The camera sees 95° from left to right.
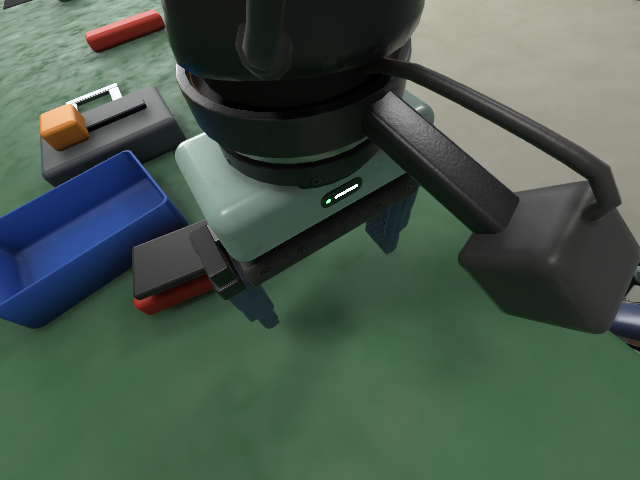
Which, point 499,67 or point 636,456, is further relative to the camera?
point 499,67

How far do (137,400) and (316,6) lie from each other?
30.0 cm

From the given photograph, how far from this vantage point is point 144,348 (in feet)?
0.88

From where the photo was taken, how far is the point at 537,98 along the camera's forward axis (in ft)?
5.65

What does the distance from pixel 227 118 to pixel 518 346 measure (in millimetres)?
264

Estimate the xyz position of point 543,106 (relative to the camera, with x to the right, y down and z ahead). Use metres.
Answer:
(1.276, -0.762, 1.676)

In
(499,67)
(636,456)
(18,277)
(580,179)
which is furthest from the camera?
(499,67)

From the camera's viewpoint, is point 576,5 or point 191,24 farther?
point 576,5

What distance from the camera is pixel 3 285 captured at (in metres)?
0.30

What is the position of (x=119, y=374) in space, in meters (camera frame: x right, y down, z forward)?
(-0.176, 0.118, 0.258)

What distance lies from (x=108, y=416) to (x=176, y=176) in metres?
0.28

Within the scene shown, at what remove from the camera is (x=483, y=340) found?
236 mm

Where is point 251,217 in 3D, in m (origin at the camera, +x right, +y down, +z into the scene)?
(-0.022, -0.007, 0.096)

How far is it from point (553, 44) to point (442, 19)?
2.902 feet

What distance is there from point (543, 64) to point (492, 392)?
8.171 feet

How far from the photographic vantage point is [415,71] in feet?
0.20

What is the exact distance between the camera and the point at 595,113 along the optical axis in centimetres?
158.9

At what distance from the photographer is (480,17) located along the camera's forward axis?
2.40m

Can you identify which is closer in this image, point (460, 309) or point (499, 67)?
point (460, 309)

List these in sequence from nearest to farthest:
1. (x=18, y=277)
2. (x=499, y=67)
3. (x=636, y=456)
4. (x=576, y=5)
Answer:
1. (x=636, y=456)
2. (x=18, y=277)
3. (x=499, y=67)
4. (x=576, y=5)

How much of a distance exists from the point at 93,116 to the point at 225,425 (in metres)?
0.47

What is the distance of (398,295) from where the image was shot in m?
0.27

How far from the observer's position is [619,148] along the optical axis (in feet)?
4.69
